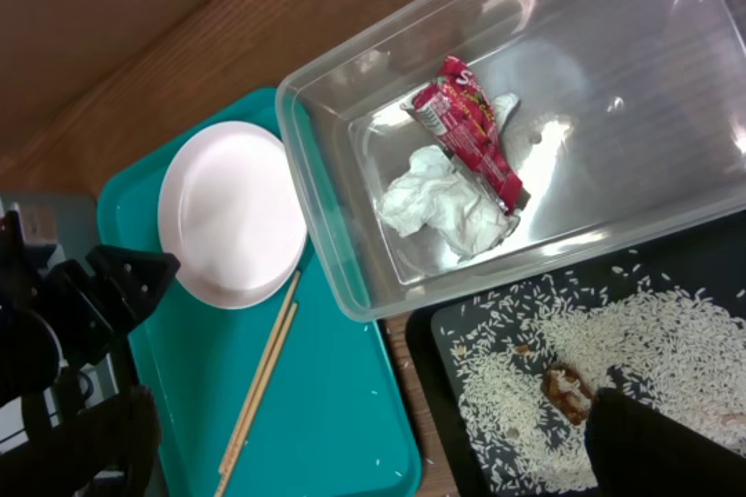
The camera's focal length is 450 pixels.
Give the lateral move that would center the gripper on the red-and-white wrapper.
A) right 64 millimetres
B) left 64 millimetres
A

If the hand keeps moving straight where it points, how far until the fingertips are level with the red-and-white wrapper?
A) 166 millimetres
B) 304 millimetres
B

Robot, how far forward along the gripper's axis is the plate at (x=228, y=211) from your fingertips?
A) 369 millimetres
B) 546 millimetres
A

How big is the sideways gap from the hand to the plate at (x=228, y=211), and which way?
A) right 151 millimetres
B) left 151 millimetres
B

